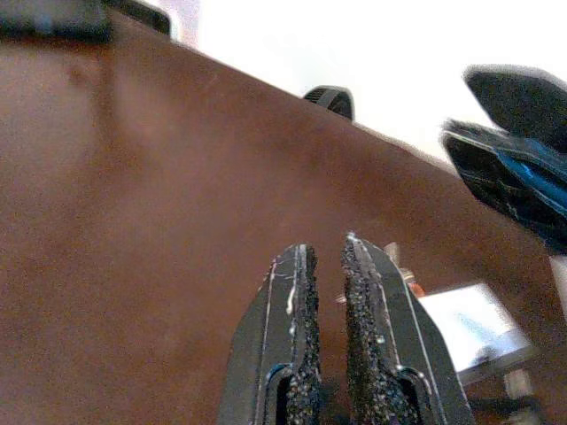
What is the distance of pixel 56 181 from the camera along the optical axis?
0.727 ft

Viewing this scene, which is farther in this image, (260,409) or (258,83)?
(258,83)

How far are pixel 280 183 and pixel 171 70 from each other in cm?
17.0

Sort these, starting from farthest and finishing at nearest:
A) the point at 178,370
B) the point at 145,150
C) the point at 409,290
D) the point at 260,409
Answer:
the point at 145,150, the point at 178,370, the point at 409,290, the point at 260,409

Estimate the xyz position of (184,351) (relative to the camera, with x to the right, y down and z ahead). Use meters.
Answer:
(-0.049, 0.068, 0.173)

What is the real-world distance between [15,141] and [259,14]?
0.724 meters

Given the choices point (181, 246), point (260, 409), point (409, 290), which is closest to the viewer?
point (260, 409)

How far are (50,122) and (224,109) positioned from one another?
0.136 metres

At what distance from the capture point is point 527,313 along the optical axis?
24.6 centimetres

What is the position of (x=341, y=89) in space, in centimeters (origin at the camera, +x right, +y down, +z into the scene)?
(10.2, -22.6, 67.4)

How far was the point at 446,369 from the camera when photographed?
65 millimetres

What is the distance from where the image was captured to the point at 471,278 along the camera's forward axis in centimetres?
25.9

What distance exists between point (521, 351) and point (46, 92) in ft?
1.240

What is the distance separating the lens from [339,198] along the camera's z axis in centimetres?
28.6

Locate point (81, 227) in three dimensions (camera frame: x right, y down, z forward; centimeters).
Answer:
(-11.7, 1.0, 20.4)

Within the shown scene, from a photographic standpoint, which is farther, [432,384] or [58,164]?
[58,164]

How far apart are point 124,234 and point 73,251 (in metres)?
0.027

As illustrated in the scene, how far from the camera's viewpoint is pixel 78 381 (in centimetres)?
15.4

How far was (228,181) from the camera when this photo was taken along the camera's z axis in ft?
0.866

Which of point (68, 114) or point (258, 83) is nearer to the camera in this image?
point (68, 114)

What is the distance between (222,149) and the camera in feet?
0.945

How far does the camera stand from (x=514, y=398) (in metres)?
0.199
